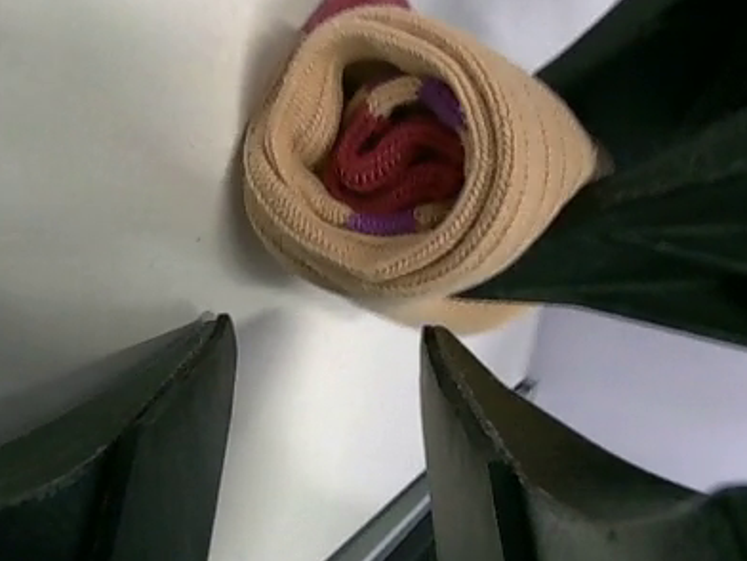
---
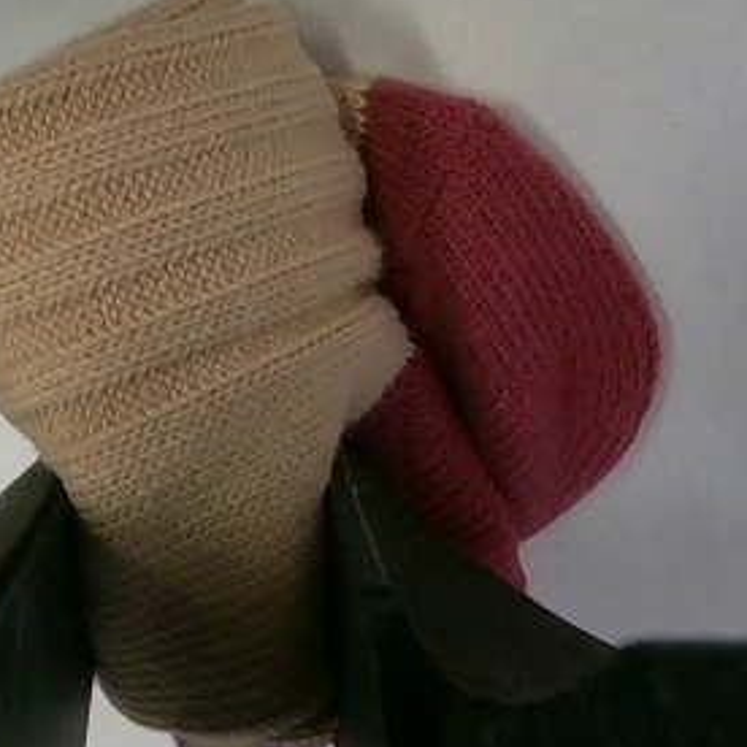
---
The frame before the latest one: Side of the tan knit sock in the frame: right.
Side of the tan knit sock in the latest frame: left.
